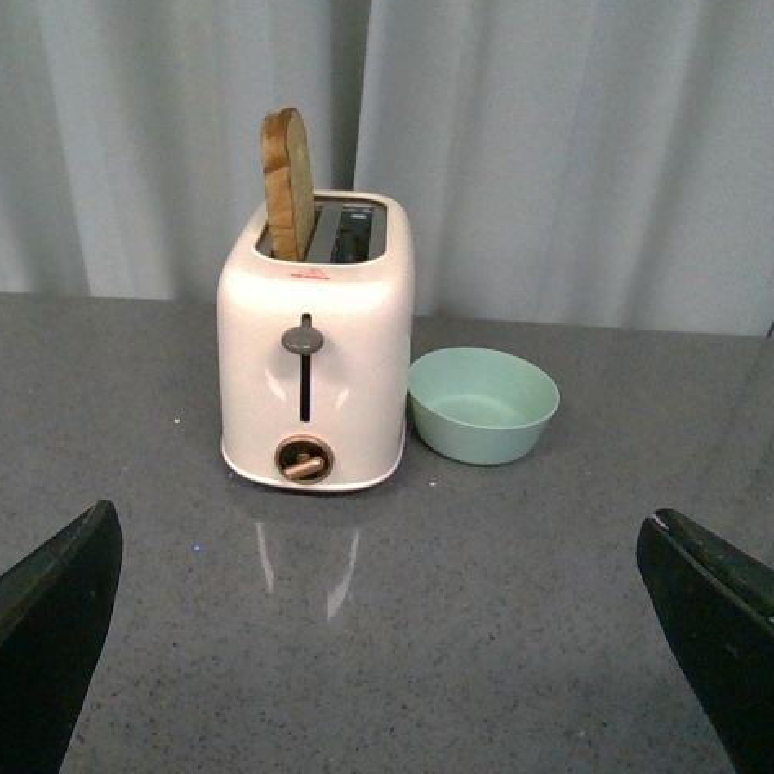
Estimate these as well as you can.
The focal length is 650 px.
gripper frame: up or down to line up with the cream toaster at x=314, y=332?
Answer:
In the tool frame, pointing straight at the cream toaster at x=314, y=332 requires the gripper to move down.
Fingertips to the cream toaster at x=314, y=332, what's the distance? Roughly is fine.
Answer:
The fingertips are 28 centimeters from the cream toaster at x=314, y=332.
